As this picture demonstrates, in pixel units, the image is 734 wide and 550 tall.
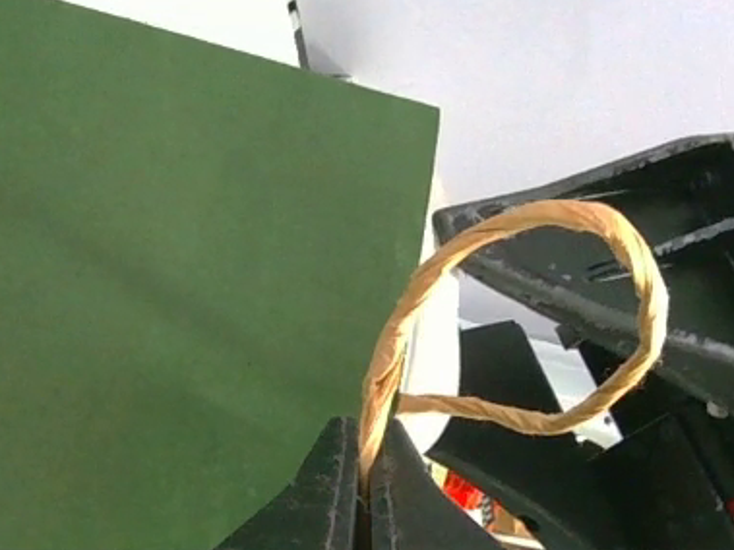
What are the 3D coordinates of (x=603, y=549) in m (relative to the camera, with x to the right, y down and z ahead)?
(0.072, 0.083, 0.248)

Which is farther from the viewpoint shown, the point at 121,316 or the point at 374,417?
the point at 121,316

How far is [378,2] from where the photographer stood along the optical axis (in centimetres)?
73.4

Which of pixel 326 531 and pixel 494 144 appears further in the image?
pixel 494 144

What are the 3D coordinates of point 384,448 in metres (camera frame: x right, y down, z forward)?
(0.003, 0.026, 0.122)

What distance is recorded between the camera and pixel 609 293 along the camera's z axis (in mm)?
184

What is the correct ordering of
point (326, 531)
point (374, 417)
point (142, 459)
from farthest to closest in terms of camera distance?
1. point (142, 459)
2. point (374, 417)
3. point (326, 531)

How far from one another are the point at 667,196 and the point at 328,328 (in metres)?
0.096

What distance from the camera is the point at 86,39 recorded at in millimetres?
177

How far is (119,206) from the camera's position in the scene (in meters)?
0.169

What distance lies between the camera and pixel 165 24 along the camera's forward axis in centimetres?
53.7

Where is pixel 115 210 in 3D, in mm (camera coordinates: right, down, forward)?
(-50, -13, 169)

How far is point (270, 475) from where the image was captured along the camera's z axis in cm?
15.9

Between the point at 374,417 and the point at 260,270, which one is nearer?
the point at 374,417

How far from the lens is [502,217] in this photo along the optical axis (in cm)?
13.0

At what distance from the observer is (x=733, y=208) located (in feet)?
0.670

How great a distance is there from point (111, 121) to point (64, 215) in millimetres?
22

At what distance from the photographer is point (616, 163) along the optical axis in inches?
7.88

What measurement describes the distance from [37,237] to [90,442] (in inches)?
1.65

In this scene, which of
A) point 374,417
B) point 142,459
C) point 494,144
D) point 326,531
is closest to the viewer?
point 326,531

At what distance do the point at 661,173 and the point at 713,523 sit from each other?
0.102 meters

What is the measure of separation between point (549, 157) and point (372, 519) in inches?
27.36
